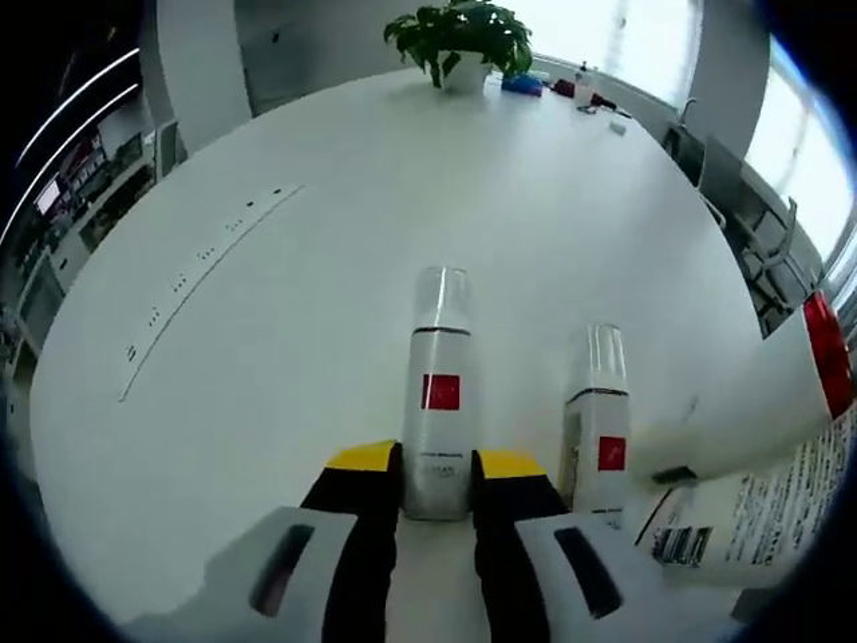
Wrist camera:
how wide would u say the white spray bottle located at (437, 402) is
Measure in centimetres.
Roughly 2.7 cm.
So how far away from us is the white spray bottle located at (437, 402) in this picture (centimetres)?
10.9 cm.
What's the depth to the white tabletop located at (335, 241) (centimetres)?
Close to 20.8 cm.
